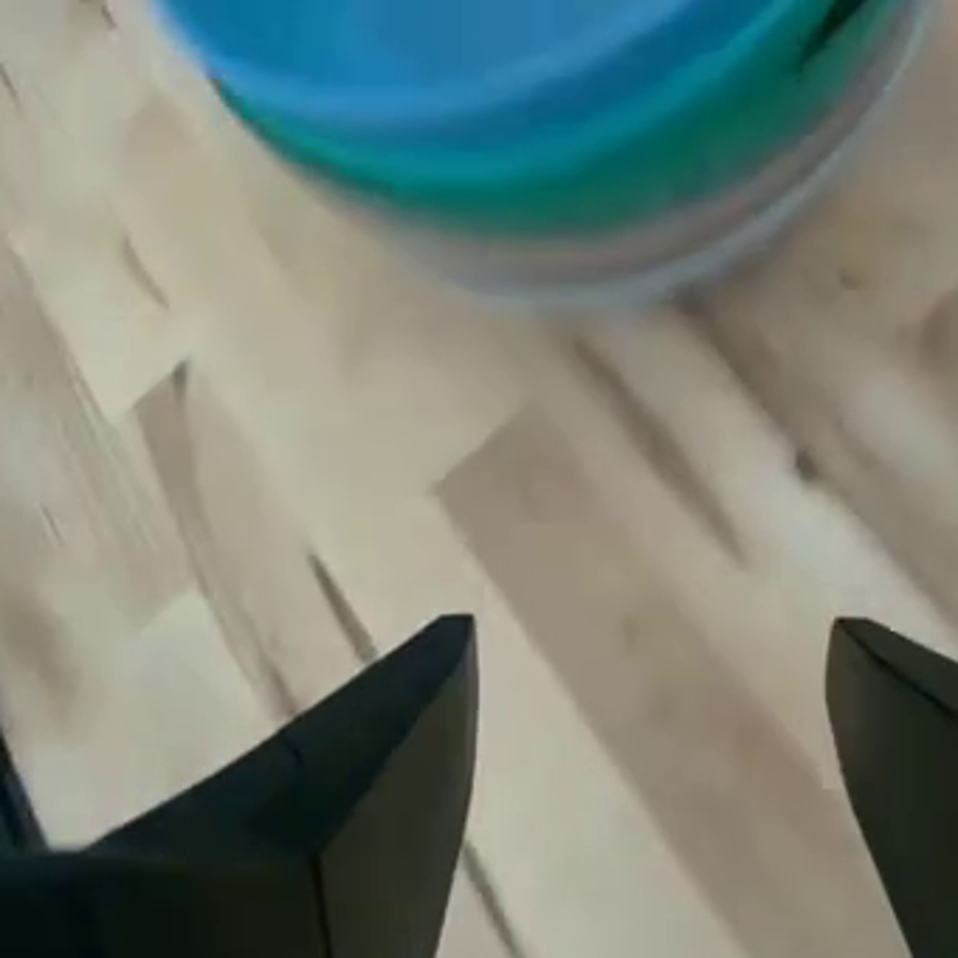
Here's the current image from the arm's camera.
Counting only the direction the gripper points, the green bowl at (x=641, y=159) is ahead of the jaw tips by 9 centimeters.
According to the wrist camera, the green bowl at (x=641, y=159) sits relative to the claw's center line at 6 centimeters up.
